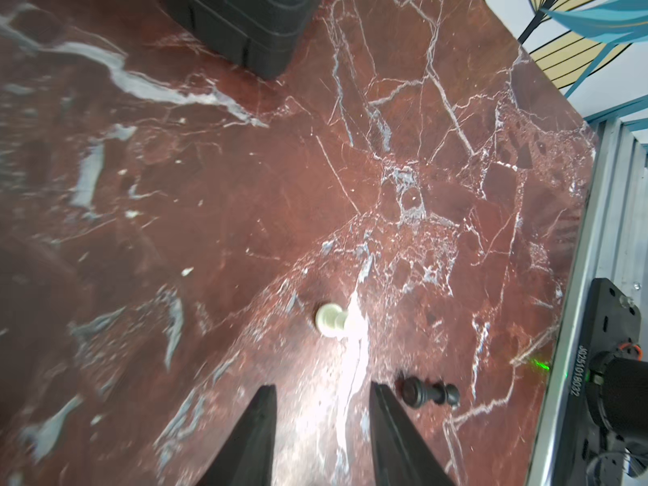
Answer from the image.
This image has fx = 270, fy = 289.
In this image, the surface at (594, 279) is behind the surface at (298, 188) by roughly 102 millimetres.
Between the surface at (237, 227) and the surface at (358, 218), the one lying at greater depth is the surface at (358, 218).
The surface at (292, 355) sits 168 millimetres from the camera.
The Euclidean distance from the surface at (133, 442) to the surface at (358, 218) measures 173 millimetres.
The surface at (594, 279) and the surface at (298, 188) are 325 millimetres apart.
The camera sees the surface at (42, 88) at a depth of 139 millimetres.
